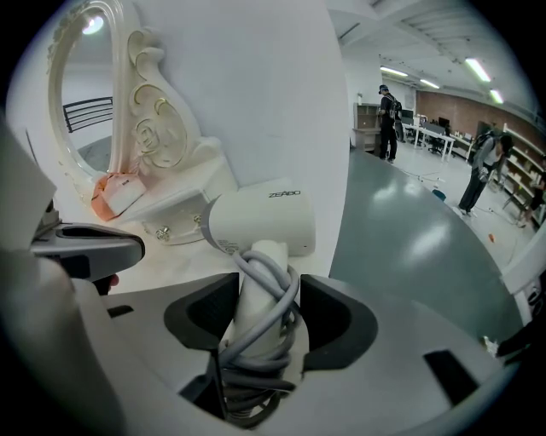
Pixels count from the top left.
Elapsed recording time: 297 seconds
Q: Quick one: depth of the spot at (285, 132)? In cm, please.
A: 24.3 centimetres
Q: Tell me which of the spot at (178, 173) and the hair dryer seen at (260, 220) sits nearer to the lens.
A: The hair dryer seen at (260, 220)
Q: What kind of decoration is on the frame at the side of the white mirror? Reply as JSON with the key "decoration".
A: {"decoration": "carved scrolls and a flower"}
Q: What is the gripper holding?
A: A white hair dryer
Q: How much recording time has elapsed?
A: The elapsed recording time is 297 seconds.
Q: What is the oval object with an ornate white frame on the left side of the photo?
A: It is a mirror.
Q: What's the distance to the spot at (296, 127) from the camera position? In cm, please.
A: 23.7 centimetres
